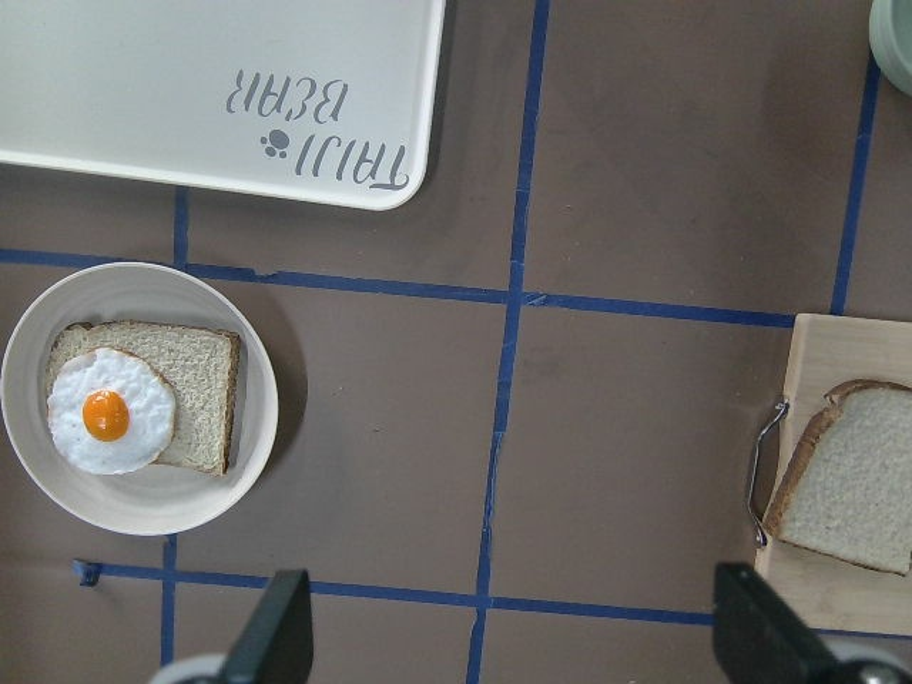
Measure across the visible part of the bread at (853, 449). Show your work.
Actual size ≈ 13.1 cm
Edges: (834, 556), (866, 379)
Size in the image = √((866 - 834)² + (556 - 379)²) = 180 px
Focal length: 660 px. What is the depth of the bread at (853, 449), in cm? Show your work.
Distance = focal length × actual size / size in the image = 660 × 13.1 / 180 = 48.0 cm
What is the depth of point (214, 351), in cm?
47.1
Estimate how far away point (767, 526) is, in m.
0.489
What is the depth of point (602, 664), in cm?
52.6
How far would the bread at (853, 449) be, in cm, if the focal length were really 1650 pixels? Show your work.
Distance = focal length × actual size / size in the image = 1650 × 13.1 / 180 = 120.1 cm
